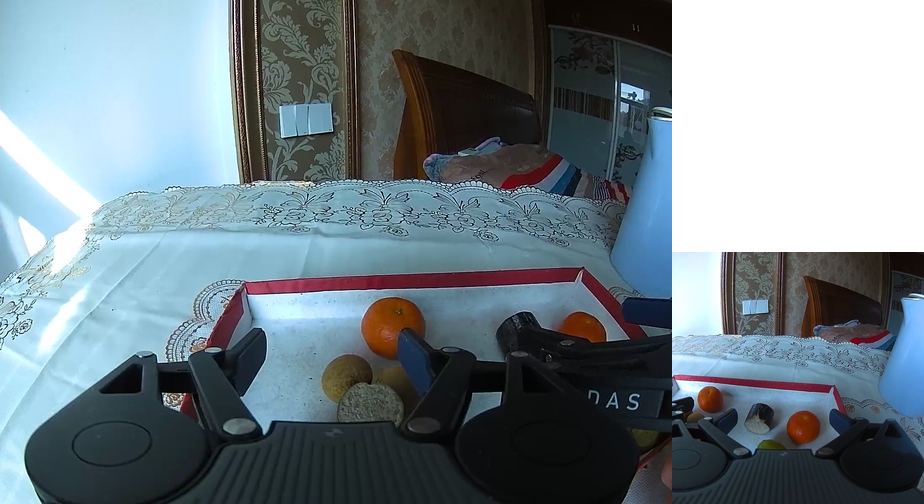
Let me know the depth of the surface at column 797, row 297. (in mm)

1001mm

I'm trying to tell which is farther from the camera, the tray near column 752, row 382 or the green fruit near column 771, row 445.

the tray

how far apart the surface at column 870, row 418 and the green fruit near column 771, row 445
(in mm)

173mm

For the log: distance between the surface at column 679, row 420 and the tray near column 752, row 382 (mm)?

164mm

